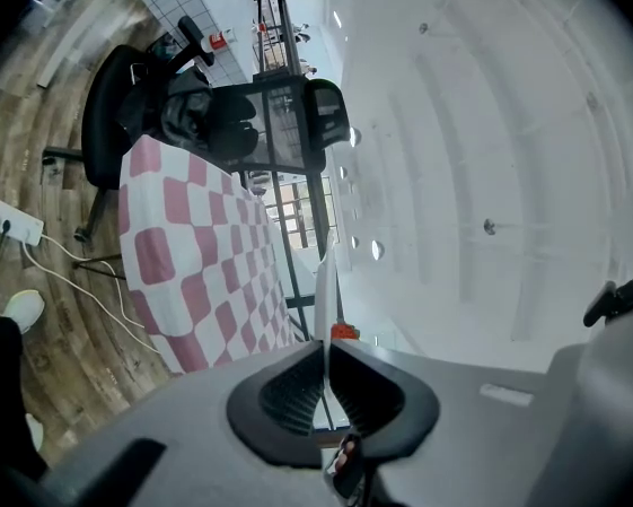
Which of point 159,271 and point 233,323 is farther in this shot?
point 233,323

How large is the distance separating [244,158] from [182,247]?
58.5 centimetres

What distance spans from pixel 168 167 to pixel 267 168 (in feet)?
1.710

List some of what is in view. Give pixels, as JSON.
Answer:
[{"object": "plate", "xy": [324, 289]}, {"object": "strawberry", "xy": [343, 332]}]

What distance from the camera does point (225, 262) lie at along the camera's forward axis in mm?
426

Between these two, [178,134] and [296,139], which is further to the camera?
[296,139]

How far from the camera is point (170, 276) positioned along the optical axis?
24.2 cm

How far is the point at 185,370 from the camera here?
251mm

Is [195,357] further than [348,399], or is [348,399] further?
[195,357]

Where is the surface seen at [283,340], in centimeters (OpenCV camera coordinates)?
(-16.0, 42.1, 76.1)

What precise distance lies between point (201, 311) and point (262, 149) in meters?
0.713

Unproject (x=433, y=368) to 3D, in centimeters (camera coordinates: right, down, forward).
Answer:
(5.3, 5.2, 5.9)

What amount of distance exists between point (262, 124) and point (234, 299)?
0.768m

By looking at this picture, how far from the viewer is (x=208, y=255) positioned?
1.173 feet

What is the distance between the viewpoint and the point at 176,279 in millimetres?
253

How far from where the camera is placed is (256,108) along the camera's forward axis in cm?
65.2

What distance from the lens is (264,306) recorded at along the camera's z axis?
2.089 feet

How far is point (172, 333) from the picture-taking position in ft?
0.783
